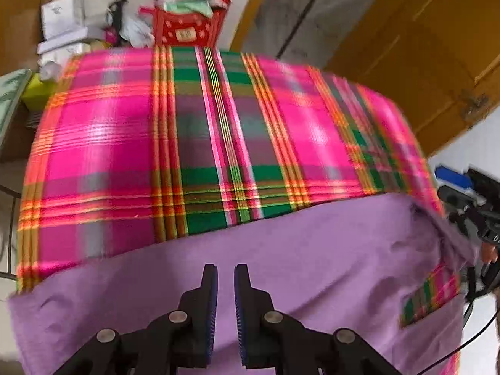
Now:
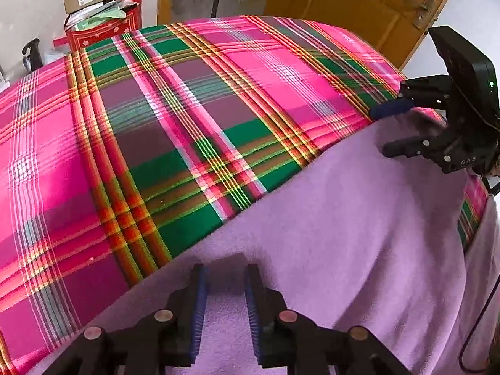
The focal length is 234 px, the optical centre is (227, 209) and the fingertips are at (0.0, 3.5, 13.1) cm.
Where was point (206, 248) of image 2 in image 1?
[211, 236]
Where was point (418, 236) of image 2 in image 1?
[365, 289]
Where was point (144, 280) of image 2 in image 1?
[166, 241]
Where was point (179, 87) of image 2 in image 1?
[233, 118]
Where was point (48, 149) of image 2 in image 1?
[124, 126]
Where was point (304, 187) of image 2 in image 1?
[288, 224]
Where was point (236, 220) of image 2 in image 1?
[236, 228]
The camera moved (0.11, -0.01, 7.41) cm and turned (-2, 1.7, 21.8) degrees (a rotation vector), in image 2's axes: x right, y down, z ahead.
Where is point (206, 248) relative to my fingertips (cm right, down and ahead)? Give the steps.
In image 1: (211, 236)
Lens distortion: small
With the camera's turn undone = (211, 236) rotated by (2, -1.7, -21.8) degrees = (214, 233)
Parallax in y = 233 − 248 = -15 px
Pixels from centre = 233 − 209 = 24 px
Depth = (focal length × move down − pixels from centre × move ahead) ÷ parallax = (234 × (-0.01) − 24 × 7.41) ÷ (-15) = (-2.34 − 177.84) ÷ (-15) = -180.18 ÷ (-15) = 12.0 cm
Right of the camera = (x − centre x) × depth ÷ focal length = (206 − 227) × 12.0 ÷ 234 = -1.1 cm
Down from the camera = (y − centre y) × depth ÷ focal length = (248 − 209) × 12.0 ÷ 234 = 2.0 cm
Offset = (right, down, depth) − fingertips = (-1.1, 2.0, 12.0) − (0.0, 3.5, 13.1) = (-1.1, -1.5, -1.1) cm
Between the fingers? maybe
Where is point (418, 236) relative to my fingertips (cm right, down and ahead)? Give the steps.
In image 1: (365, 289)
Lens distortion: too large to triangulate
Depth by eye ≈ 15.6 cm
Right of the camera ≈ 17.2 cm
Down from the camera ≈ 2.4 cm
Offset = (right, down, depth) − fingertips = (17.2, 2.4, 15.6) − (0.0, 3.5, 13.1) = (17.2, -1.1, 2.5) cm
Between the fingers? no
